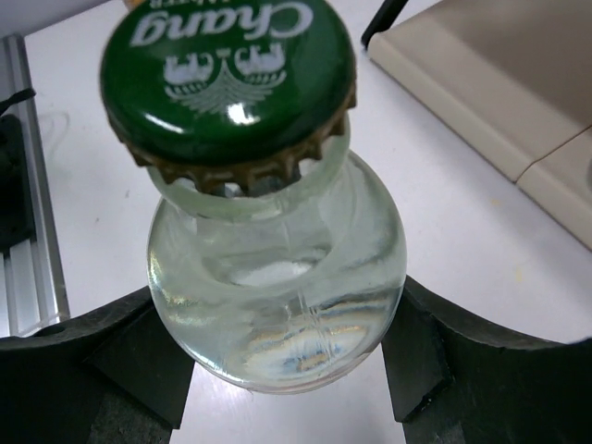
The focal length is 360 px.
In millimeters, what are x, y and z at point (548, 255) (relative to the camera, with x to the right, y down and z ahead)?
(207, 30, 304)

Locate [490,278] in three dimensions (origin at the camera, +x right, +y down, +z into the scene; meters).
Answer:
(0.157, 0.049, 0.303)

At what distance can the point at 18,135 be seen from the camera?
448 mm

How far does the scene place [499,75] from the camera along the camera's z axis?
0.37m

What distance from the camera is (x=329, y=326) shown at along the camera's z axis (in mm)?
90

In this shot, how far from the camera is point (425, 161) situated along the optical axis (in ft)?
1.19

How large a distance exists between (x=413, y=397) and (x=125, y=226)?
36.2 centimetres

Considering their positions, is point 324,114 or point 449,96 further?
point 449,96

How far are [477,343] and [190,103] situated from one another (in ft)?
0.21

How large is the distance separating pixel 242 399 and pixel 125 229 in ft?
0.69

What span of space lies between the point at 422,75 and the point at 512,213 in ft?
0.56

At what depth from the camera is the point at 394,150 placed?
374 mm

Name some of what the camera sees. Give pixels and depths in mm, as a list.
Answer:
- green cap (229, 69): 57 mm
- small bottle (277, 268): 83 mm

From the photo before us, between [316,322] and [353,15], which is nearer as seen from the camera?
[316,322]

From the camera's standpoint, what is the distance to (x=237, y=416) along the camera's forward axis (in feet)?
0.93

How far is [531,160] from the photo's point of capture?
320 millimetres

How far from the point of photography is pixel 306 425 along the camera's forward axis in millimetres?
273

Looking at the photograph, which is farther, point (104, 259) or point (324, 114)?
point (104, 259)
